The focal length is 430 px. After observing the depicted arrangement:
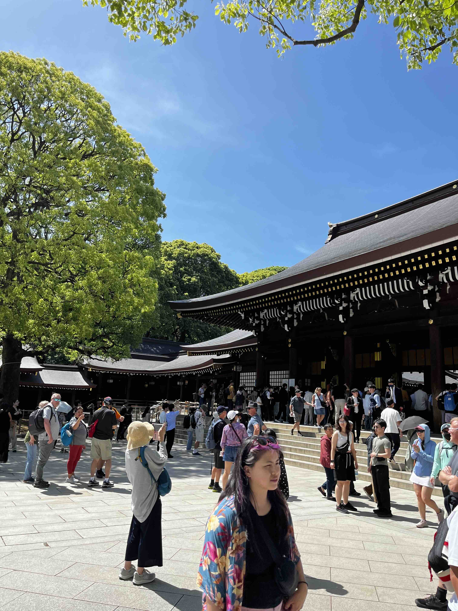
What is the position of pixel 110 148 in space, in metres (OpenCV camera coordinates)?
(-4.24, -5.63, 15.48)

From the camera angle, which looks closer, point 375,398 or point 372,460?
point 372,460

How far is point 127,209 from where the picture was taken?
49.2 ft

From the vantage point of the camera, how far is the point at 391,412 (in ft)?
28.9

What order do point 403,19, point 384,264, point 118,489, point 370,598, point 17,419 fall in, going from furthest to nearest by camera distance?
point 17,419 → point 384,264 → point 118,489 → point 403,19 → point 370,598

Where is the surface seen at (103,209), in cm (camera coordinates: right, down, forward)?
(-422, -323, 1455)

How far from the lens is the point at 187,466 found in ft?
38.9

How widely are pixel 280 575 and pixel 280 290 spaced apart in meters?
12.0

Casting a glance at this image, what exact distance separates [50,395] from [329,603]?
25086 mm

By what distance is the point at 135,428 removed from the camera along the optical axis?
4273mm

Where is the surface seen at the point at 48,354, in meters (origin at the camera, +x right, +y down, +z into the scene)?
(-9.57, 2.59, 22.80)

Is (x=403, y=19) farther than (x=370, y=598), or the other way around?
(x=403, y=19)

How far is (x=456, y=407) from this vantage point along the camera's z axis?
10.6 meters

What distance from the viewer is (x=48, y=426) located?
8156mm

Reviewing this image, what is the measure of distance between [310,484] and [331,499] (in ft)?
5.09

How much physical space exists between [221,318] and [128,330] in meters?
4.65

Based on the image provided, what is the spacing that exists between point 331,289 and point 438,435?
4786 millimetres

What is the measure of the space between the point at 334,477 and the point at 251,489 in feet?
21.6

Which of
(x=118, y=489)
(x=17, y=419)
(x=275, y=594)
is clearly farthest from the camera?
(x=17, y=419)

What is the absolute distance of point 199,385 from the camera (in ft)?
94.1

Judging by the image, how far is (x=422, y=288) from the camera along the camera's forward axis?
11516mm

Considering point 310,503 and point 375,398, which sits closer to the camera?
point 310,503

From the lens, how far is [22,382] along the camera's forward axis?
74.1ft
